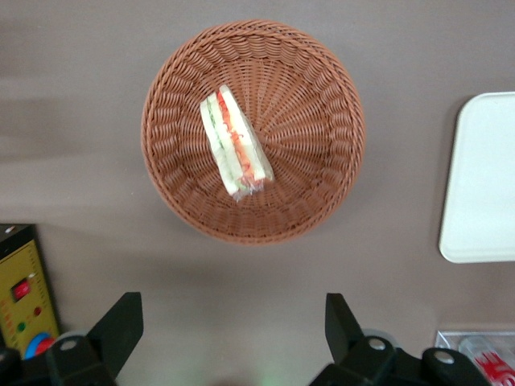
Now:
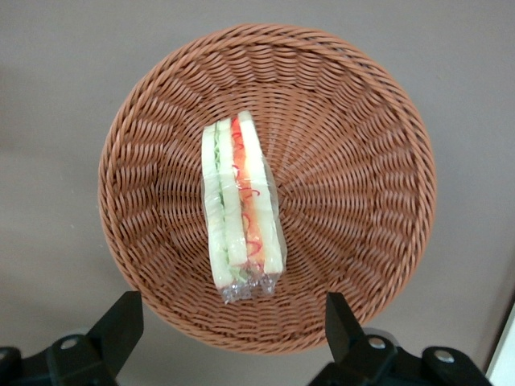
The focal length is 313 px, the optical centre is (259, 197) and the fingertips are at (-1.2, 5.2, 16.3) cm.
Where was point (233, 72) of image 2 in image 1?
[209, 60]
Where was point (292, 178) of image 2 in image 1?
[267, 122]
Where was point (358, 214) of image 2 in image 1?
[319, 135]
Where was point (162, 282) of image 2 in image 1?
[200, 212]
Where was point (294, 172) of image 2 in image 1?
[267, 117]
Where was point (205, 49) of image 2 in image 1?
[187, 52]
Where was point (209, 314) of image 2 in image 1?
[236, 226]
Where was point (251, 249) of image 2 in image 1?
[245, 168]
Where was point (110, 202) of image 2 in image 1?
[154, 167]
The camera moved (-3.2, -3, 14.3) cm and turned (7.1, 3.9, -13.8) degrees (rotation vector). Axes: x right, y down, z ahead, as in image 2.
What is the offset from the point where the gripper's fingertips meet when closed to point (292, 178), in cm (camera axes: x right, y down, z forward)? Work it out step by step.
In image 1: (267, 122)
Lens distortion: small
Without the rotation = (267, 122) rotated by (-7.1, -3.9, 13.8) degrees = (259, 163)
Disparity in x = 259 - 292 = -33 px
Pixels from centre = 259 - 259 = 0 px
Depth = (focal length * move right - pixels from centre * move ahead) / disparity = (313 * (-3.2) - 0 * 14.3) / (-33) = (-1001.6 - 0) / (-33) = -1001.6 / (-33) = 30.4 cm
Right of the camera = (x - centre x) * depth / focal length = (292 - 259) * 30.4 / 313 = 3.2 cm
Down from the camera = (y - centre y) * depth / focal length = (178 - 197) * 30.4 / 313 = -1.8 cm
Offset = (right, down, depth) - fingertips = (3.2, -1.8, 30.4) - (-1.2, 5.2, 16.3) = (4.4, -7.0, 14.1) cm
Between the fingers? no
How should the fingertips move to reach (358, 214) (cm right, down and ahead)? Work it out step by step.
In image 1: (319, 135)
Lens distortion: small
Without the rotation = (319, 135) rotated by (-7.1, -3.9, 13.8) degrees = (305, 188)
Disparity in x = 305 - 358 = -53 px
Pixels from centre = 305 - 259 = 46 px
Depth = (focal length * move right - pixels from centre * move ahead) / disparity = (313 * (-3.2) - 46 * 14.3) / (-53) = (-1001.6 - 657.8) / (-53) = -1659.4 / (-53) = 31.3 cm
Right of the camera = (x - centre x) * depth / focal length = (358 - 259) * 31.3 / 313 = 9.9 cm
Down from the camera = (y - centre y) * depth / focal length = (214 - 197) * 31.3 / 313 = 1.7 cm
Offset = (right, down, depth) - fingertips = (9.9, 1.7, 31.3) - (-1.2, 5.2, 16.3) = (11.1, -3.5, 15.0) cm
Between the fingers? no
